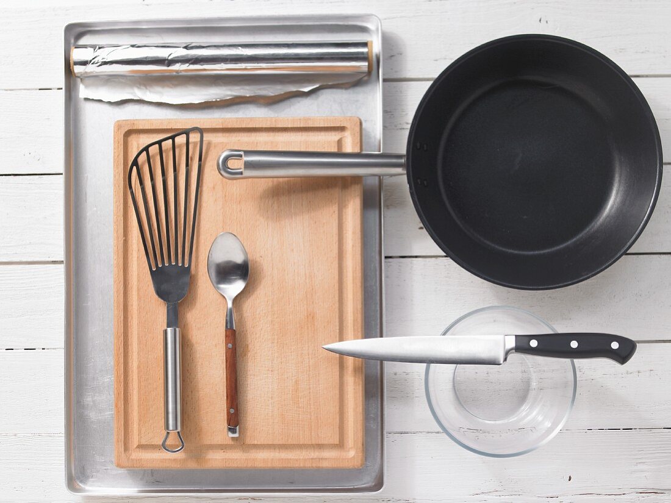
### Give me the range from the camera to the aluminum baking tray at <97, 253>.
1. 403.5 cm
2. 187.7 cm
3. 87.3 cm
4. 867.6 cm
3

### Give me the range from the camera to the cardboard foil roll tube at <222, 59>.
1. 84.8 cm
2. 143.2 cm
1

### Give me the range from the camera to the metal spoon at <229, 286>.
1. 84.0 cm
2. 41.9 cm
1

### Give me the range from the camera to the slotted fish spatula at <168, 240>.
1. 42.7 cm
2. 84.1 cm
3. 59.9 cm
2

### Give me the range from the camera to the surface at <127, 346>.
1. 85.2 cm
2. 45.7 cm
1

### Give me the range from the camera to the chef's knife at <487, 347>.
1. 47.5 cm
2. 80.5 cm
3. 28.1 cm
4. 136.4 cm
2

